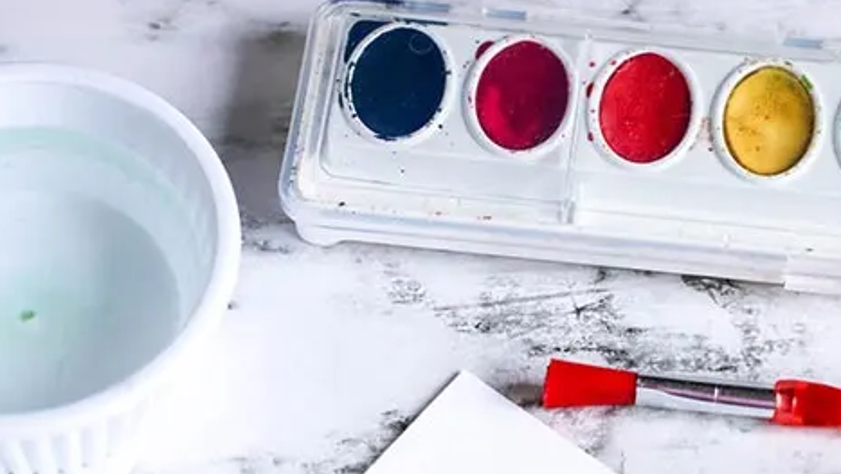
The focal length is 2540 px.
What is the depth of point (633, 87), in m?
0.537
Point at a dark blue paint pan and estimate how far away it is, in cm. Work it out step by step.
Pixel: (397, 82)
Edge pixels: (397, 24), (398, 141)
Size in pixels = sqrt((398 - 397)^2 + (141 - 24)^2) = 117 px
Physical size ≈ 2.5 cm
Depth = focal length * physical size / size in pixels = 2540 * 2.5 / 117 = 54.3 cm
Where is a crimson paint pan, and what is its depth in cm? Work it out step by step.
Pixel: (519, 96)
Edge pixels: (512, 154), (526, 36)
Size in pixels = sqrt((526 - 512)^2 + (154 - 36)^2) = 119 px
Physical size ≈ 2.5 cm
Depth = focal length * physical size / size in pixels = 2540 * 2.5 / 119 = 53.4 cm
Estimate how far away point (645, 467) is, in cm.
52.0
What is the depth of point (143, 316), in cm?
50.7
